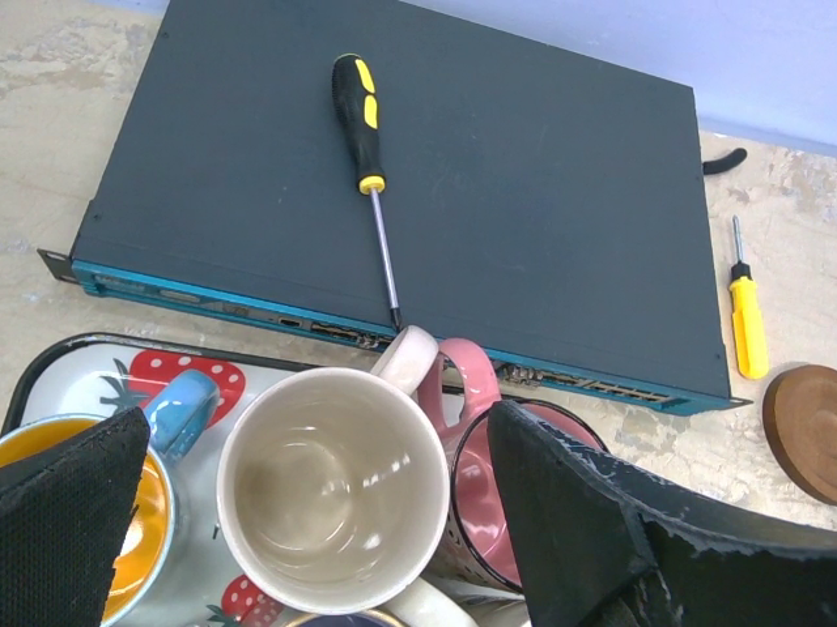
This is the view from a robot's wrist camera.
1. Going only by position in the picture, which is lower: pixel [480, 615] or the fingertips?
pixel [480, 615]
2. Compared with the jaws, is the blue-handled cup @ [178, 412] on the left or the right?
left
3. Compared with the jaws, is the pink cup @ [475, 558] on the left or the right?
right
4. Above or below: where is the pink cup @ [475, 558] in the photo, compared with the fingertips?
below
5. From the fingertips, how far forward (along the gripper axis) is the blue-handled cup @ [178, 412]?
about 0.059 m
